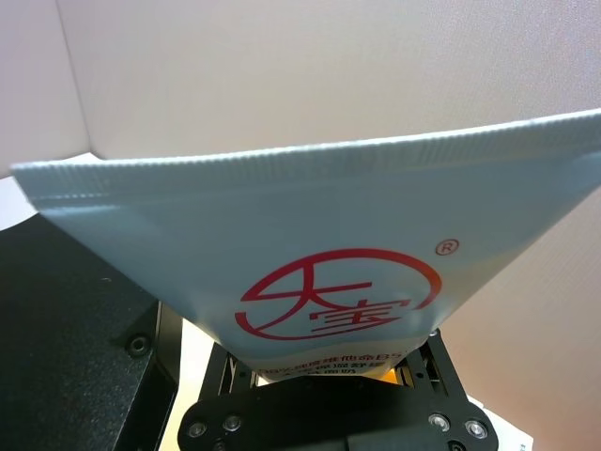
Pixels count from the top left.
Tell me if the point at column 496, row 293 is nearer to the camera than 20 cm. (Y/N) N
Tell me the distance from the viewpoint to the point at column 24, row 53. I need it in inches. approximately 20.8 in
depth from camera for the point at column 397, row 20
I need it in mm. approximately 258 mm
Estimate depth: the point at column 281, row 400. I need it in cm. approximately 11.5 cm
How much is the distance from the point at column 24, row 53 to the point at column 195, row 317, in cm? approximately 65.2 cm
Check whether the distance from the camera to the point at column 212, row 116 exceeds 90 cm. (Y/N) N
